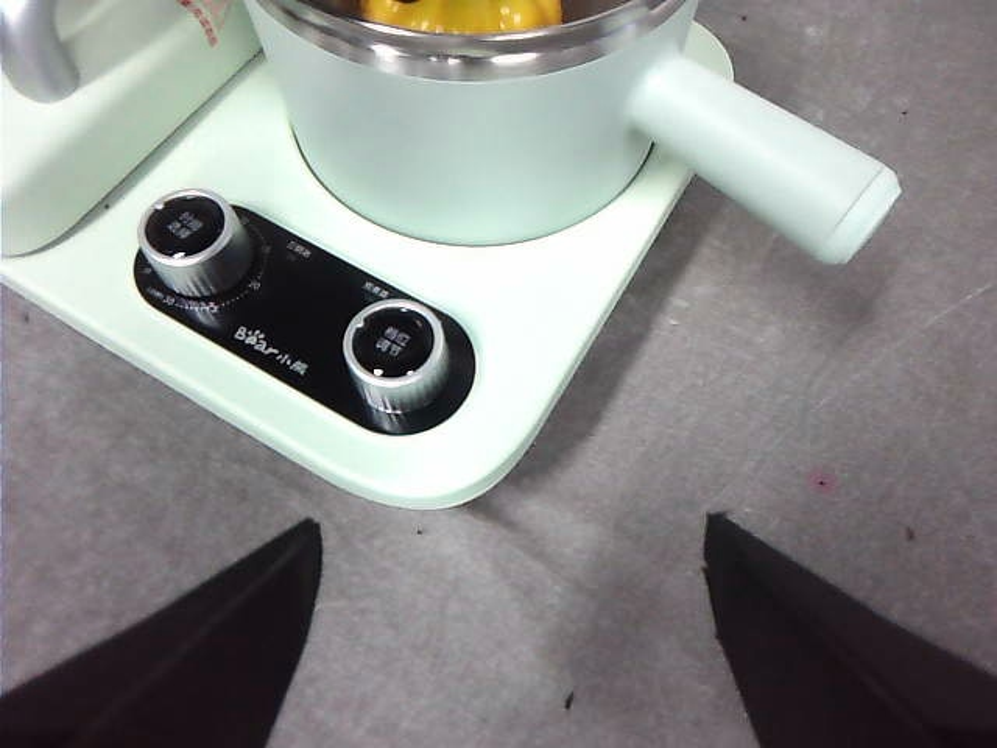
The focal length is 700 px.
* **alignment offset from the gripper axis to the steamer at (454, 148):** 19 mm left / 58 mm up
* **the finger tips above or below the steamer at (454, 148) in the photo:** below
